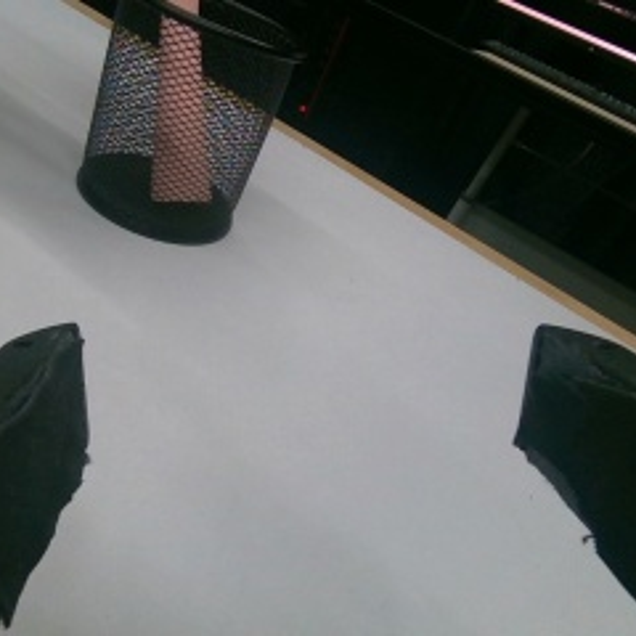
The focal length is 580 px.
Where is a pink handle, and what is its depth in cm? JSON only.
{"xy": [181, 112], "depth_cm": 24.4}
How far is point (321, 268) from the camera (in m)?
0.318
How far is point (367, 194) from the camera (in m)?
0.445
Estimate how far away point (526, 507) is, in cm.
22.0
